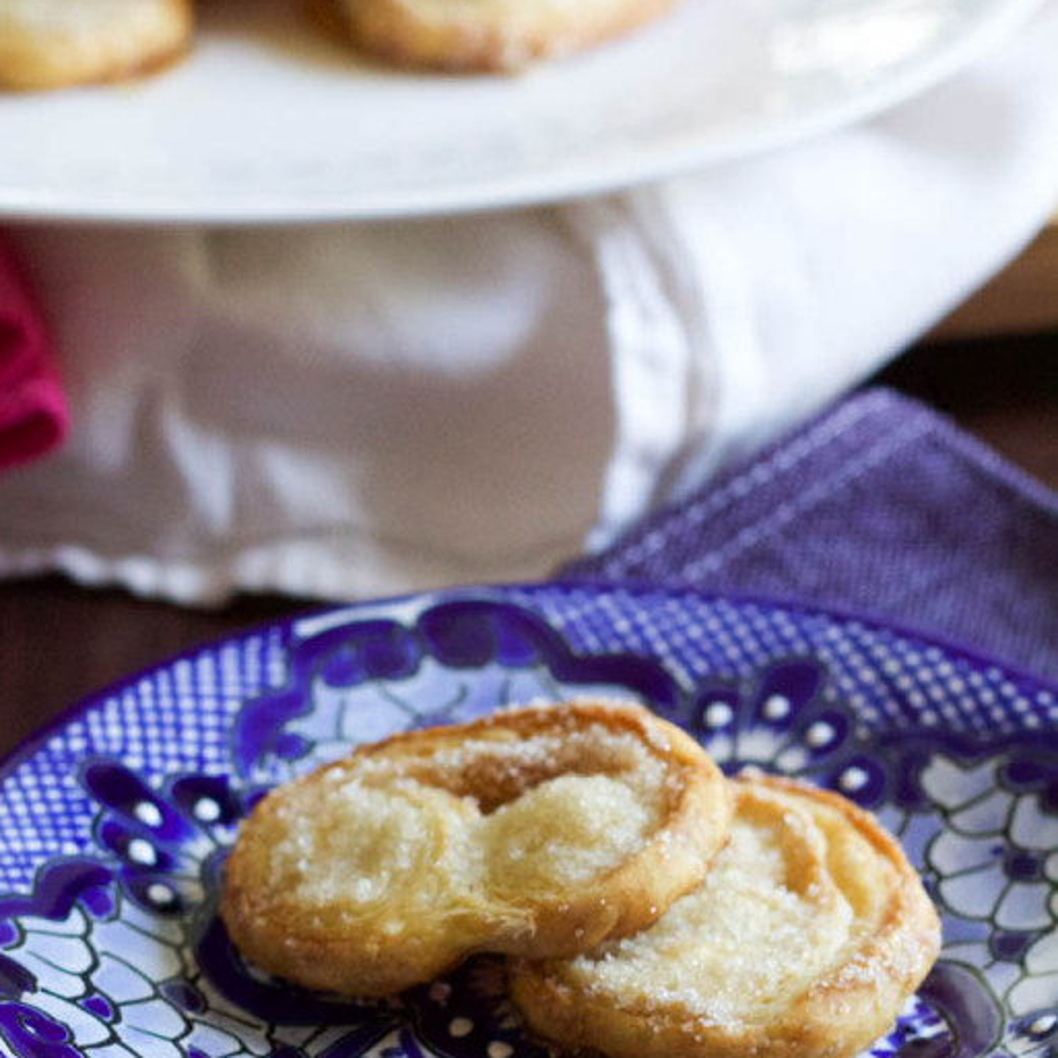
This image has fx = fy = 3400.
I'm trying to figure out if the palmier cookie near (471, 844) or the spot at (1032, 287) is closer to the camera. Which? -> the palmier cookie near (471, 844)
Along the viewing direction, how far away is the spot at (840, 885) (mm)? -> 480 millimetres
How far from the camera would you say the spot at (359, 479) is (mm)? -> 632 millimetres
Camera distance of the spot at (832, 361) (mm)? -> 632 millimetres
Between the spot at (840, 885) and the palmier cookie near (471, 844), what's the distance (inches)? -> 2.1 inches
